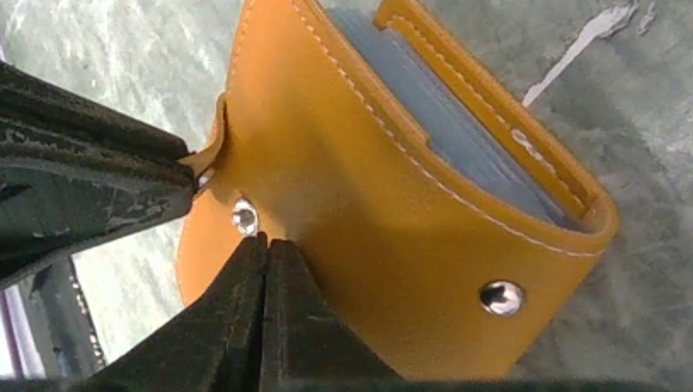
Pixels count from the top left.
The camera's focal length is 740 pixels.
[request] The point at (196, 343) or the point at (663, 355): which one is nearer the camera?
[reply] The point at (196, 343) is nearer.
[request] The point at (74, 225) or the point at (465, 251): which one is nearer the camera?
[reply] The point at (465, 251) is nearer.
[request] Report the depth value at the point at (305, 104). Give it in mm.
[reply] 129 millimeters from the camera.
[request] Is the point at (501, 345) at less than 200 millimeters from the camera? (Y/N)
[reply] Y
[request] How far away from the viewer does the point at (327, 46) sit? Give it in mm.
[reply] Roughly 123 millimeters.
